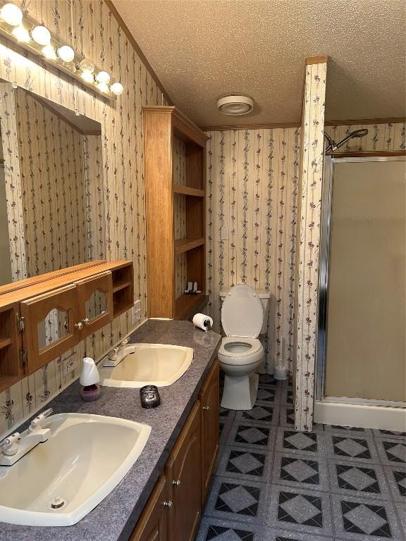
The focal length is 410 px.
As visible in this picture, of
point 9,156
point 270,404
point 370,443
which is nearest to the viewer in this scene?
point 9,156

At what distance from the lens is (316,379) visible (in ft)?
9.69

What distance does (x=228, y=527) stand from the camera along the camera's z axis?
79.1 inches

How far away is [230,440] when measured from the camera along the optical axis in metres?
2.79

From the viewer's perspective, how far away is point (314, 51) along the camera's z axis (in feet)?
7.94

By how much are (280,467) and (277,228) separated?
2.02 metres

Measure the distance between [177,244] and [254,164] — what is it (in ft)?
4.05

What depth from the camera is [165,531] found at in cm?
131

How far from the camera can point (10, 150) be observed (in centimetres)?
135

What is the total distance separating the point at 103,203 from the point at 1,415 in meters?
1.11

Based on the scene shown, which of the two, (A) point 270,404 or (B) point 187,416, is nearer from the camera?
(B) point 187,416

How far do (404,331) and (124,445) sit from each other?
7.64 ft

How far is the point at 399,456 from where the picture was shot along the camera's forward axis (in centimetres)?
258

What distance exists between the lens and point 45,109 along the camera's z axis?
1.56 m

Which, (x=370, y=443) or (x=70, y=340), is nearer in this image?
(x=70, y=340)

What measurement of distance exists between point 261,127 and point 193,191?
95 centimetres

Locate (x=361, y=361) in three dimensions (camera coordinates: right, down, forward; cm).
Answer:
(117, 67, 299)

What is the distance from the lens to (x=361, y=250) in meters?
2.92

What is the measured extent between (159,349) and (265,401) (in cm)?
157

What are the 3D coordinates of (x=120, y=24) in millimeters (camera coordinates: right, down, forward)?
(-450, -1351, 2232)

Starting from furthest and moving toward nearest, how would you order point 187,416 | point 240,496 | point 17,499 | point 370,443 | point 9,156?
point 370,443 → point 240,496 → point 187,416 → point 9,156 → point 17,499

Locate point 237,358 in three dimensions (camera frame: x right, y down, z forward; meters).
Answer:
(0.26, 0.66, 3.04)

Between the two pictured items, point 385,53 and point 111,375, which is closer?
point 111,375
